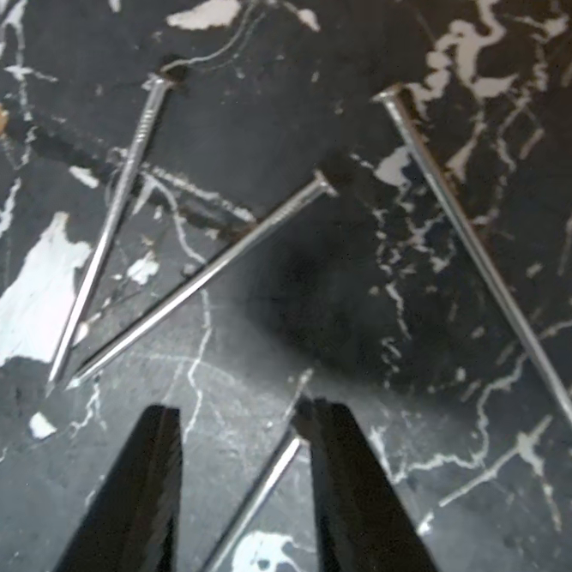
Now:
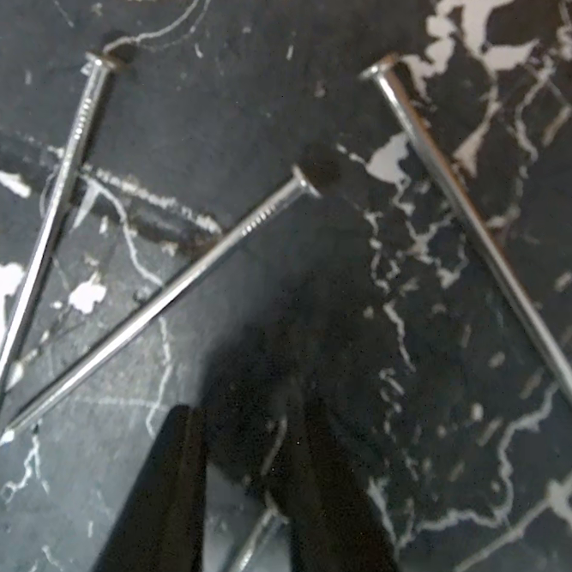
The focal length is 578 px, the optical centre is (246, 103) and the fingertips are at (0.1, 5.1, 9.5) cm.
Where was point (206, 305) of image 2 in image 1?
[241, 281]
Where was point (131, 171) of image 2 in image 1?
[182, 170]
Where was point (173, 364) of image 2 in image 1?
[212, 328]
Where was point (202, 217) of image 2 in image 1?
[239, 208]
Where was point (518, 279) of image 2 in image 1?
[496, 267]
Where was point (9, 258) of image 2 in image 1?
[78, 237]
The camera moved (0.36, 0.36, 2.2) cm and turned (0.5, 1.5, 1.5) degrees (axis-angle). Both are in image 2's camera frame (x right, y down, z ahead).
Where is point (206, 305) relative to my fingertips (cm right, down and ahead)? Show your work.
Same point in image 1: (241, 281)
Lens distortion: small
Without the rotation = (241, 281) rotated by (-0.5, -1.5, -1.5) degrees = (231, 287)
Disparity in x = 231 − 206 = 25 px
Pixels from centre = 231 − 246 = -15 px
Depth = (focal length × move right − pixels from centre × move ahead) / disparity = (578 × 0.36 − (-15) × 2.2) / 25 = (208.08 − (-33)) / 25 = 241.08 / 25 = 9.6 cm
Right of the camera ≈ -0.7 cm
Down from the camera ≈ 3.1 cm
From the fingertips = (right, down, depth) − fingertips = (-0.7, 3.1, 9.6) − (0.1, 5.1, 9.5) = (-0.8, -2.0, 0.1) cm
Between the fingers? maybe
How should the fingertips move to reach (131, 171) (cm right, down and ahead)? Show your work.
Same point in image 1: (182, 170)
Lens distortion: small
Without the rotation = (182, 170) rotated by (-0.5, -1.5, -1.5) degrees = (168, 177)
Disparity in x = 168 − 131 = 37 px
Pixels from centre = 168 − 246 = -78 px
Depth = (focal length × move right − pixels from centre × move ahead) / disparity = (578 × 0.36 − (-78) × 2.2) / 37 = (208.08 − (-171.6)) / 37 = 379.68 / 37 = 10.3 cm
Right of the camera = (x − centre x) × depth / focal length = (131 − 246) × 10.3 / 578 = -2.0 cm
Down from the camera = (y − centre y) × depth / focal length = (171 − 103) × 10.3 / 578 = 1.2 cm
From the fingertips = (right, down, depth) − fingertips = (-2.0, 1.2, 10.3) − (0.1, 5.1, 9.5) = (-2.1, -3.9, 0.8) cm
Between the fingers? no
